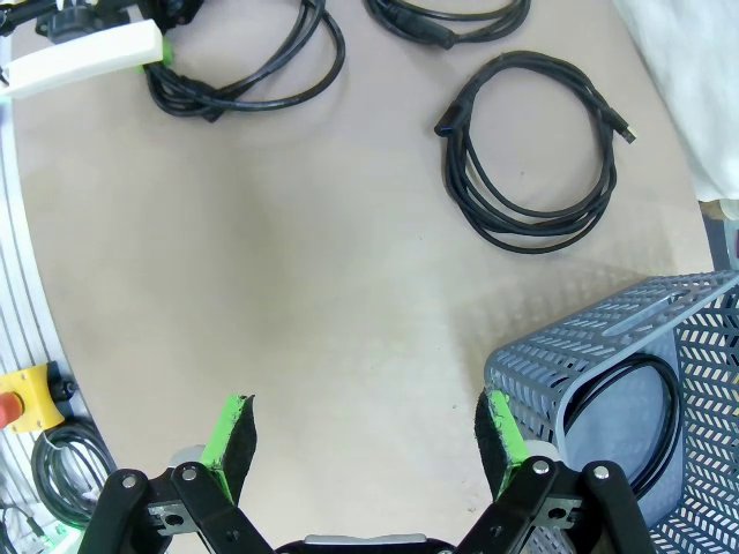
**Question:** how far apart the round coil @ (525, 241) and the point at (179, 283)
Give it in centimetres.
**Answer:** 26.2

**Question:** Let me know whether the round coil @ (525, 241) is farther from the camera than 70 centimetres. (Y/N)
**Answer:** N.

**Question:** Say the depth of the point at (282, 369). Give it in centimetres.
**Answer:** 29.1

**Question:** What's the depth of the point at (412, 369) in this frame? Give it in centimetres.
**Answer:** 30.1

